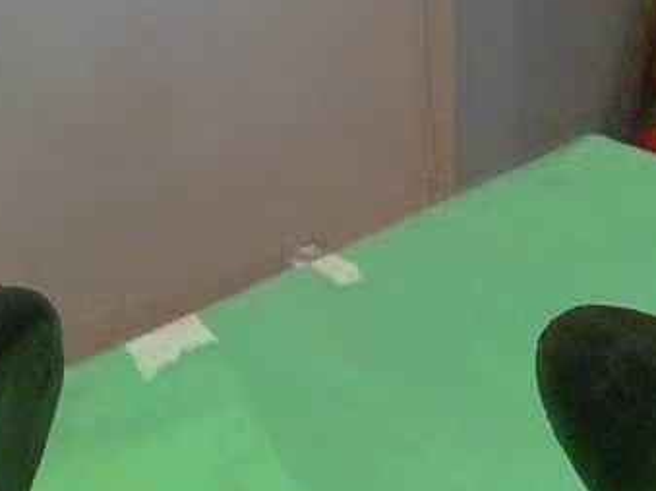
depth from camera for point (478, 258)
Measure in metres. 0.447 metres
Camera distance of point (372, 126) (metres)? 0.926 metres
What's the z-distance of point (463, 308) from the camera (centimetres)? 41.3 centimetres
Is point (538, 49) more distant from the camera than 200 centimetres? no
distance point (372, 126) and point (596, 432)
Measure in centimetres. 84.8 centimetres
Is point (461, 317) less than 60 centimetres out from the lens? yes
